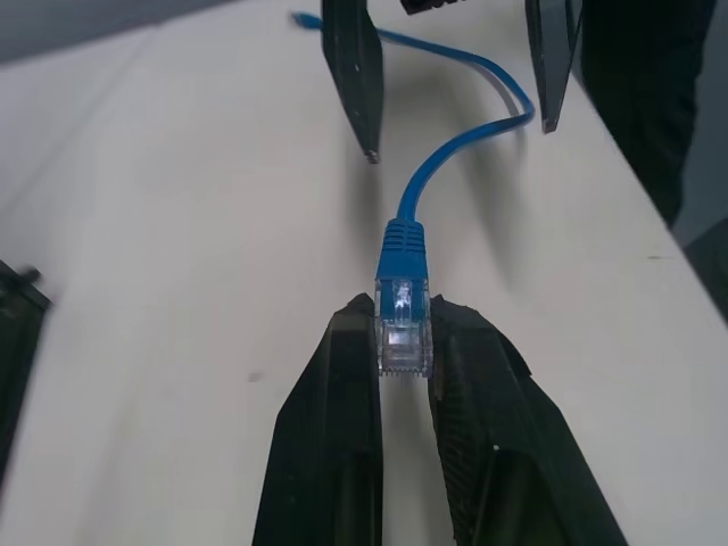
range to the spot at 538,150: 22.0 centimetres
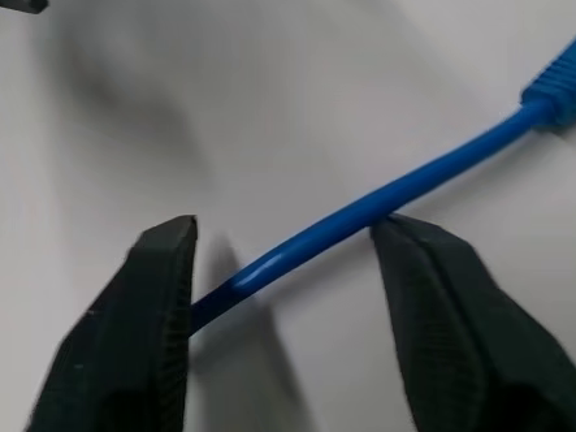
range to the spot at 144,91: 14.7 centimetres
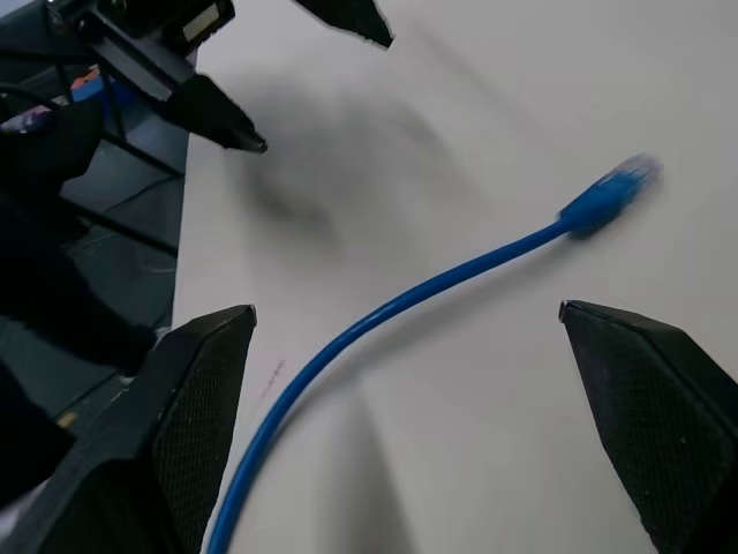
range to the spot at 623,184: 16.0 centimetres
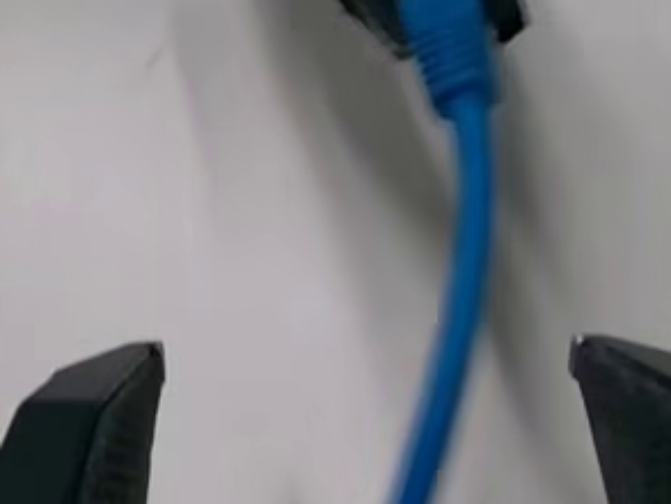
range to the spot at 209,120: 22.4 centimetres
